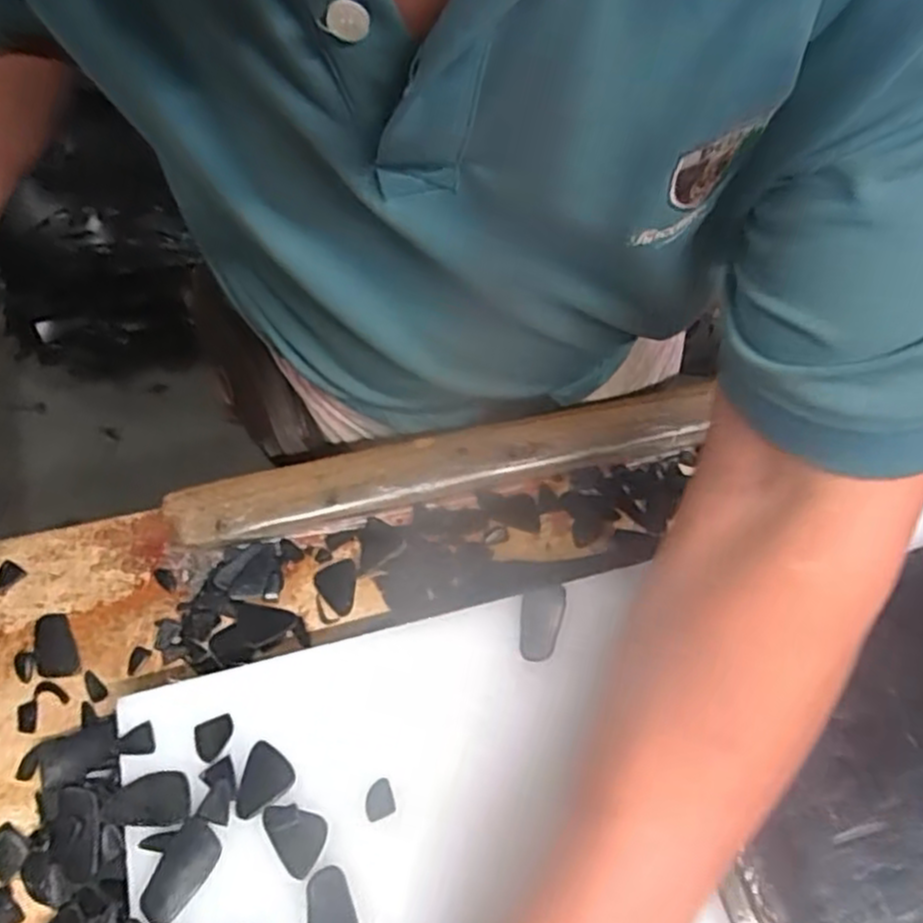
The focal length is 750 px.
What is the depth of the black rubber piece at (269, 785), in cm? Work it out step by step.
Edges: (237, 815), (290, 762)
Physical span ~ 3.3 cm
Span in the image = sqrt((290 - 237)**2 + (815 - 762)**2) = 75 px
Depth = focal length * physical span / span in the image = 750 * 3.3 / 75 = 33.0 cm
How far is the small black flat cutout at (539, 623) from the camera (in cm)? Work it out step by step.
Edges: (544, 587), (540, 662)
Physical span ~ 3.7 cm
Span in the image = sqrt((544 - 540)**2 + (662 - 587)**2) = 75 px
Depth = focal length * physical span / span in the image = 750 * 3.7 / 75 = 37.0 cm
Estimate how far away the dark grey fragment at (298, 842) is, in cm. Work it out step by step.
Edges: (293, 804), (293, 878)
Physical span ~ 3.1 cm
Span in the image = 878 - 804 = 74 px
Depth = focal length * physical span / span in the image = 750 * 3.1 / 74 = 31.4 cm
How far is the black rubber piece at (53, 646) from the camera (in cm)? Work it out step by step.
Edges: (56, 613), (56, 678)
Physical span ~ 3.2 cm
Span in the image = 678 - 613 = 65 px
Depth = focal length * physical span / span in the image = 750 * 3.2 / 65 = 36.9 cm
